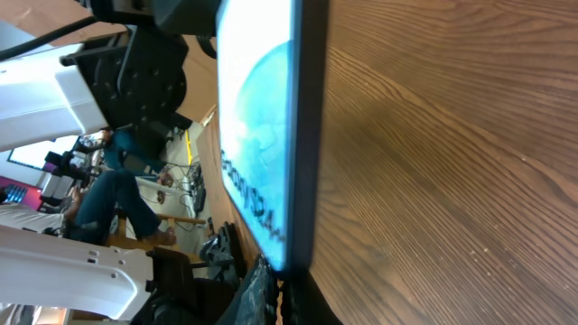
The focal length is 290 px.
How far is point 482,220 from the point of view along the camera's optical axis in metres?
0.27

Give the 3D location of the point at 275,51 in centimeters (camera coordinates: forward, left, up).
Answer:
(6.3, 0.3, 2.3)

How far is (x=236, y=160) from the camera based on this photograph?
0.10 m

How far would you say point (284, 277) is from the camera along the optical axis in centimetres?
7.1

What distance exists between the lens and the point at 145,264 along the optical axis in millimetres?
353

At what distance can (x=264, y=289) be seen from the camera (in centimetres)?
6.9

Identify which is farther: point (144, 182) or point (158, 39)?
point (144, 182)

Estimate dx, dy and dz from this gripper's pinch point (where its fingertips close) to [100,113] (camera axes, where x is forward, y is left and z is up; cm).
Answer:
(11.9, 13.6, 7.0)

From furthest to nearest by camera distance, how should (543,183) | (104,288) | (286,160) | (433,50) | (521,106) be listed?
(433,50) > (104,288) > (521,106) > (543,183) > (286,160)

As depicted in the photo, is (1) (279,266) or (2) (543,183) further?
(2) (543,183)

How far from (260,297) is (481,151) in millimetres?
304

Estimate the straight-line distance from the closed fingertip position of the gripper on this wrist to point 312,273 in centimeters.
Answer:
31.5

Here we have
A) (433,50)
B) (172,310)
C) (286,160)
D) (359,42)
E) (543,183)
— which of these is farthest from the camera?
(359,42)

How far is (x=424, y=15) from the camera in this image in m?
0.41

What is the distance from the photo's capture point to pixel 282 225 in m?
0.07

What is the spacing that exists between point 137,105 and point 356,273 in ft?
0.94

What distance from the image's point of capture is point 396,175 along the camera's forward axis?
0.35 m

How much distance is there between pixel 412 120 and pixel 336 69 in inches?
7.81

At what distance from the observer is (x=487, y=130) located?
11.57 inches

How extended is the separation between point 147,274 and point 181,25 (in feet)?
1.01

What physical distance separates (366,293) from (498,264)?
0.13 meters

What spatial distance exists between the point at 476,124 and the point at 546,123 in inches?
2.21

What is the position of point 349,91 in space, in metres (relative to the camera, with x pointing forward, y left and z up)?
(0.465, -0.100, 0.111)

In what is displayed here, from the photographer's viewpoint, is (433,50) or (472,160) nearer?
(472,160)

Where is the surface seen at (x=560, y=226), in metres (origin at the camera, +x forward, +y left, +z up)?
(0.228, -0.214, -0.051)

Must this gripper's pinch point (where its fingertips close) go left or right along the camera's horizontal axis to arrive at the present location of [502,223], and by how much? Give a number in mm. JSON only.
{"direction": "right", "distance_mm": 190}

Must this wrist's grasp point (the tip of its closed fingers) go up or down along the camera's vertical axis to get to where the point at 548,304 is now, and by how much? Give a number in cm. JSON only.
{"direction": "down", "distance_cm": 7.2}
